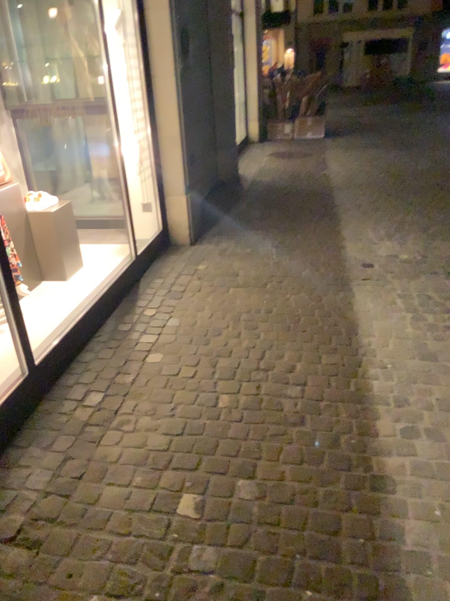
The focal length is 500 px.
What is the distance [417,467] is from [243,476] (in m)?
0.65

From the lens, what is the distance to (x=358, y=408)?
2.17 m

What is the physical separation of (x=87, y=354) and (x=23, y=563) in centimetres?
121

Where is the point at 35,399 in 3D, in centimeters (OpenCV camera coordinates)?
(-86, 48, 225)

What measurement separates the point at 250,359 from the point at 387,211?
9.41 feet

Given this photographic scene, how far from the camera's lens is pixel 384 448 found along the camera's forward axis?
194cm

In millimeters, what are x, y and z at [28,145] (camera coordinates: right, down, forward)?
(-1736, -1313, 4398)

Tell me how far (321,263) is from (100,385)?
1996 millimetres

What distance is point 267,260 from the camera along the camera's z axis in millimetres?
3826

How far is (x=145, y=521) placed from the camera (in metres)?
1.67

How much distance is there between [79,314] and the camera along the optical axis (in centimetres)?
289

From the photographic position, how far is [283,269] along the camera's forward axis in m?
3.64

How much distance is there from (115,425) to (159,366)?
47 cm

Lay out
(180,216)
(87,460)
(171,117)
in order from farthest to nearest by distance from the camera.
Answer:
1. (180,216)
2. (171,117)
3. (87,460)

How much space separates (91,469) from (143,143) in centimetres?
290

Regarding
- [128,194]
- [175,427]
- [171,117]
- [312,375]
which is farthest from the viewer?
[171,117]

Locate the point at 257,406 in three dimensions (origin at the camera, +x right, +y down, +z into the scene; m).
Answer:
(0.15, 0.50, 2.22)

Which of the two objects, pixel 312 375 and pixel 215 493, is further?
pixel 312 375

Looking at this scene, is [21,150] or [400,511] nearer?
[400,511]

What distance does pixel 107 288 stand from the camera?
3.21m

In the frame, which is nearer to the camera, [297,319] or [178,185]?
[297,319]

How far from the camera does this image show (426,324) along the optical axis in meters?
2.82

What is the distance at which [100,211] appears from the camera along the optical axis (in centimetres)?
474
